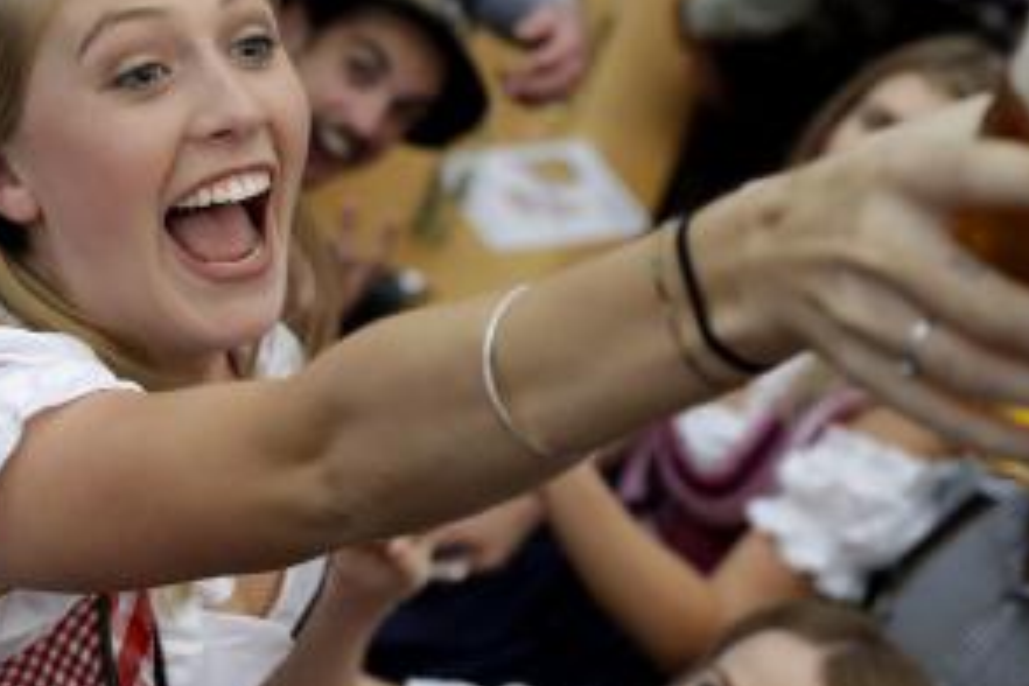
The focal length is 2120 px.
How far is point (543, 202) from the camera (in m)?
3.250
